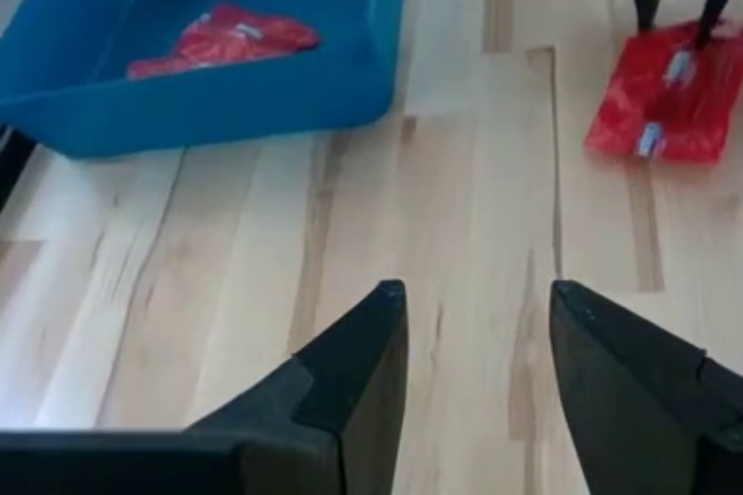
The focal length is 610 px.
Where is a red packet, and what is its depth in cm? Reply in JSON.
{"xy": [663, 120], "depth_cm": 30.2}
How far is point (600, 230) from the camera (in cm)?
28.4
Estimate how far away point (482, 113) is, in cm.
33.9
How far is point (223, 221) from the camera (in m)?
0.344
